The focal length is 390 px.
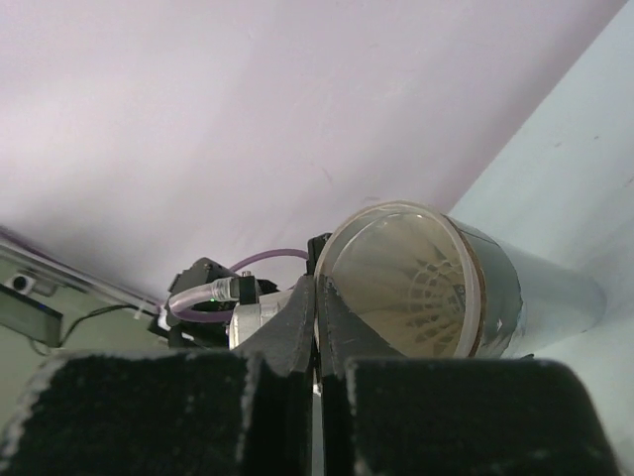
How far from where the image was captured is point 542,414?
0.101 ft

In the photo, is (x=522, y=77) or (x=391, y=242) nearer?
(x=391, y=242)

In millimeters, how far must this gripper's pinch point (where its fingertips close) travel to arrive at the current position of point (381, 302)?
30

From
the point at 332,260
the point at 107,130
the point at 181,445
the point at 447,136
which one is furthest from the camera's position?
the point at 447,136

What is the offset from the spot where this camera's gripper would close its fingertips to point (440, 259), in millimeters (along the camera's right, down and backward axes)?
(50, -9, -9)

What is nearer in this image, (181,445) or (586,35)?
(181,445)

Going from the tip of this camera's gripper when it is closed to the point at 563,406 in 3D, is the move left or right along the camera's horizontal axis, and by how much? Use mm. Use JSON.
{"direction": "right", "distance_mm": 21}

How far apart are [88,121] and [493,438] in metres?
0.734

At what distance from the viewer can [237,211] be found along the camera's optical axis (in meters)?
0.722

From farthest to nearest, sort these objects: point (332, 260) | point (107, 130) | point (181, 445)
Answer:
point (107, 130) > point (332, 260) > point (181, 445)

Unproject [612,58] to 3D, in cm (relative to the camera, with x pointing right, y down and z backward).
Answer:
(42.5, -26.6, -56.0)

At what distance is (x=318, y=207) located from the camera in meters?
0.738

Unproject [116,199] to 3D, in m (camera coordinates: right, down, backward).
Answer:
(-0.363, -0.072, -0.682)

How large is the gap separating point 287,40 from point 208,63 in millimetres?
130

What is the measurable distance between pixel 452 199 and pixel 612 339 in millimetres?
423

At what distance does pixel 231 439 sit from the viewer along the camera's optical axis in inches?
1.18

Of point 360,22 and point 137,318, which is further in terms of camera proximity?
point 137,318

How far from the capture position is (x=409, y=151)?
71.1 centimetres

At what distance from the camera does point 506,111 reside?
0.699m

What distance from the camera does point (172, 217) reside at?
27.98 inches

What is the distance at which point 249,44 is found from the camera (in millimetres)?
600

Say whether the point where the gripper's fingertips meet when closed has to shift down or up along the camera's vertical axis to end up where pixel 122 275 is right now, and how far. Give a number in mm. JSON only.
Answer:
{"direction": "down", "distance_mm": 51}

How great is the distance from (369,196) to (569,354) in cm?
42.6

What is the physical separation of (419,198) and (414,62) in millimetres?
245

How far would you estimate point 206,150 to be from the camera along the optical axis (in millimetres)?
664

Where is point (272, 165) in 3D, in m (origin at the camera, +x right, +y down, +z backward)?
(-0.086, -0.134, -0.691)

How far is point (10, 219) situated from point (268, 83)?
51.2 cm
